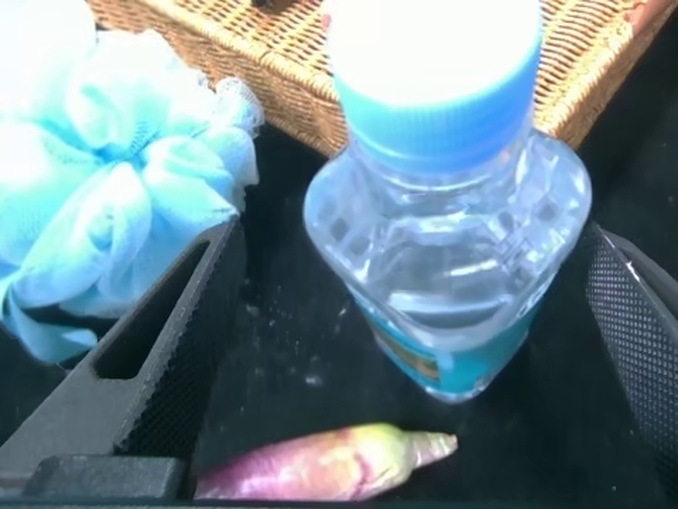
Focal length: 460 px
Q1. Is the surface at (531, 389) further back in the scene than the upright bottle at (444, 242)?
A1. yes

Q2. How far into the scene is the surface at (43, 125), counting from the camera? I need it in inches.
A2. approx. 7.3 inches

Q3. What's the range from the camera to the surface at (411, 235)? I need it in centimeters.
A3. approx. 9.7 centimeters

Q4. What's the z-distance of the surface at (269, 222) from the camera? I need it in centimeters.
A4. approx. 26.4 centimeters

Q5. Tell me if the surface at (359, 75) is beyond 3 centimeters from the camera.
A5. yes

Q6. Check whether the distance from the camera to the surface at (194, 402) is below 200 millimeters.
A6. yes

